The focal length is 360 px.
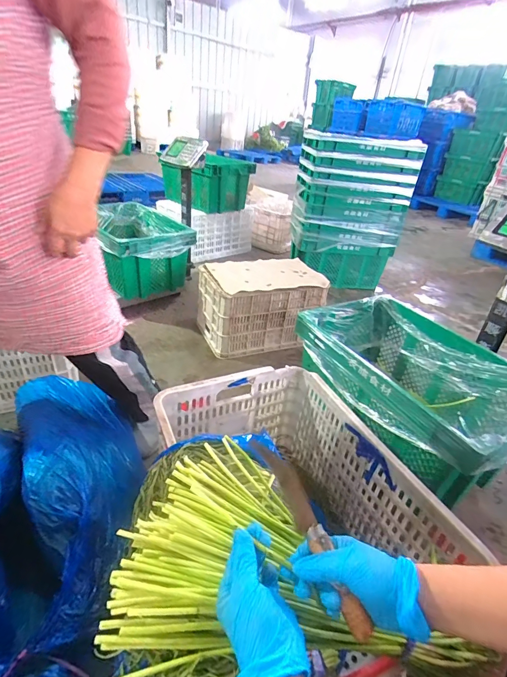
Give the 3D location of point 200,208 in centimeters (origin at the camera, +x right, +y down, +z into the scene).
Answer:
(-31.1, -75.9, 210.0)

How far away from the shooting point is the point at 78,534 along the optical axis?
0.64 meters

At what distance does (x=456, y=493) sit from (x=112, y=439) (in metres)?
0.82

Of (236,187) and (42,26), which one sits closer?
(42,26)

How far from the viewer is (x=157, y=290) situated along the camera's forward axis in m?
1.67

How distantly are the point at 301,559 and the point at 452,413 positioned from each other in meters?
0.86

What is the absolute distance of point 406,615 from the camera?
33.1 centimetres

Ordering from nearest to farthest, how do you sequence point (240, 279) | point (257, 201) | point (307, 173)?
point (240, 279)
point (307, 173)
point (257, 201)

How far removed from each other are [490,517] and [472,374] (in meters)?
0.38

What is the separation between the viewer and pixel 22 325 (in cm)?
68.1

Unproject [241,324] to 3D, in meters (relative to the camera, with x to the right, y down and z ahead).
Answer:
(-0.049, -0.059, 1.477)

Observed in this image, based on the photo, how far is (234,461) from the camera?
1.926 feet

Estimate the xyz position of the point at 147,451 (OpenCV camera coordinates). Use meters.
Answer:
(-0.316, 0.338, 1.070)

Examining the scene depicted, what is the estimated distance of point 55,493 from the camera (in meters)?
0.63

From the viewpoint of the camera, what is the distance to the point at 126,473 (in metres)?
0.84

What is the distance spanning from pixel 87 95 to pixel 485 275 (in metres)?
2.51

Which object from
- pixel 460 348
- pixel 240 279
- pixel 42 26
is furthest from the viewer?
pixel 240 279

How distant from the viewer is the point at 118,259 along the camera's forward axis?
4.831 ft

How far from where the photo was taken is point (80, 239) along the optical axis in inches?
24.64

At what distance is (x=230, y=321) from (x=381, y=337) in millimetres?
576

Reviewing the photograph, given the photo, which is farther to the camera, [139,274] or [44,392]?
[139,274]

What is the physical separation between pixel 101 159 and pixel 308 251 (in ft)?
5.36

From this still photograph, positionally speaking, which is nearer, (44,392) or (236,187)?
(44,392)
